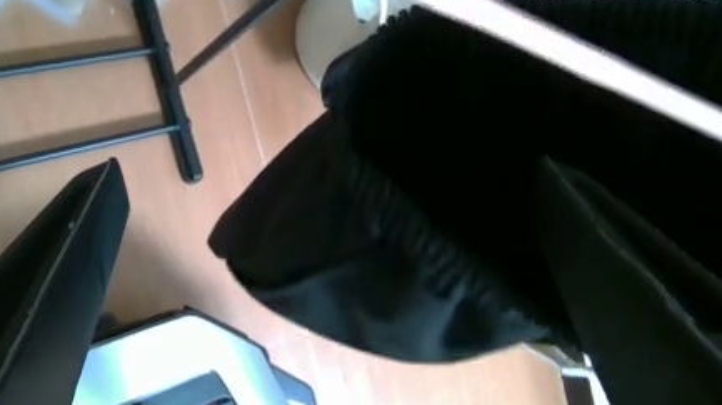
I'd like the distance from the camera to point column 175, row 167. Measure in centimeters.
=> Depth: 112.1 centimeters.
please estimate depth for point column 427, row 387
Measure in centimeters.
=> Depth: 148.2 centimeters.
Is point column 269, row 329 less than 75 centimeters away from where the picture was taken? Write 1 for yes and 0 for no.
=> 0
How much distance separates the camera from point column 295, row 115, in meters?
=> The depth is 1.311 meters.
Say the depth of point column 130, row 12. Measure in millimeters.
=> 1092 millimeters or so.
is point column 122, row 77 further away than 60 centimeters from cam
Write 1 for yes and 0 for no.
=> 1
